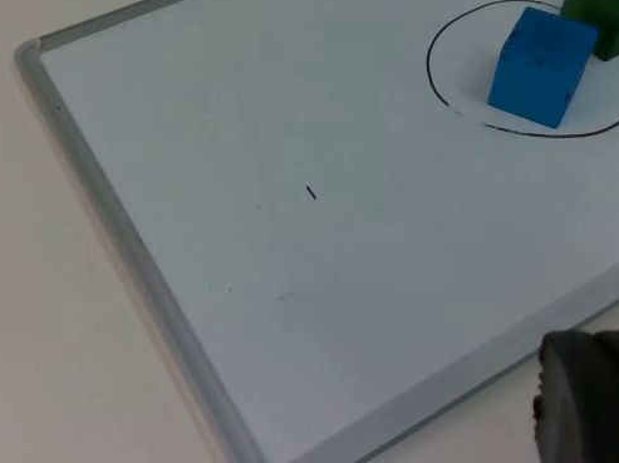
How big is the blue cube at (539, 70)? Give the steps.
True size ≈ 6.6 cm
Edge pixels: (522, 116), (560, 18)
Apparent size = √((560 - 522)² + (116 - 18)²) = 105 px
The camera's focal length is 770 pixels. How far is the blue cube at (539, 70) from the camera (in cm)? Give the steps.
Distance = focal length × true size / apparent size = 770 × 6.6 / 105 = 48.4 cm
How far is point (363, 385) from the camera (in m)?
0.399
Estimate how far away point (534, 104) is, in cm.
50.1
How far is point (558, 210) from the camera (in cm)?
46.7
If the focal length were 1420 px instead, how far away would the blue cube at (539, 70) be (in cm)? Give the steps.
Distance = focal length × true size / apparent size = 1420 × 6.6 / 105 = 89.3 cm
